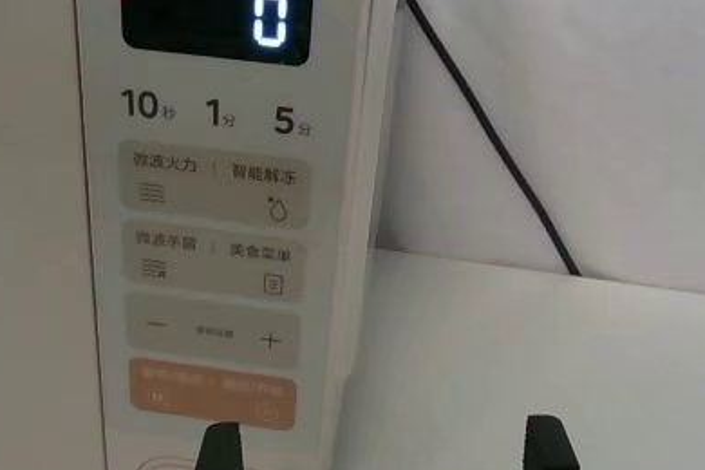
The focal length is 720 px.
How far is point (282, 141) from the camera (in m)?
0.205
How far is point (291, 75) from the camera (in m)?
0.197
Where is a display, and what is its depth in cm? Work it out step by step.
Pixel: (219, 11)
Opposite edges: (122, 2), (311, 23)
Span in pixels = √((311 − 122)² + (23 − 2)²) = 190 px
True span ≈ 5.2 cm
Depth = focal length × true span / span in pixels = 720 × 5.2 / 190 = 19.7 cm
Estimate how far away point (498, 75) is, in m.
0.477
